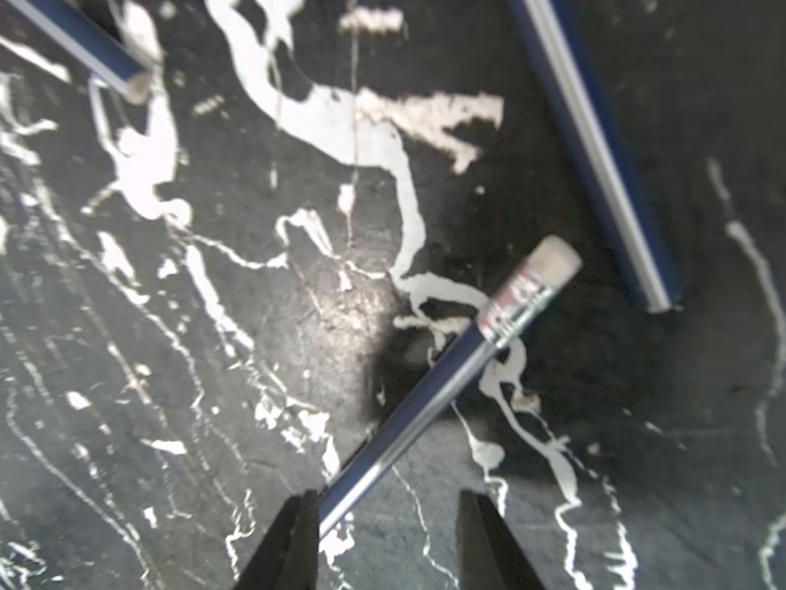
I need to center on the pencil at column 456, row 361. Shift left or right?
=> Right.
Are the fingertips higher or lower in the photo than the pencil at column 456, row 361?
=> Lower.
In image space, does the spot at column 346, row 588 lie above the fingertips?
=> No.
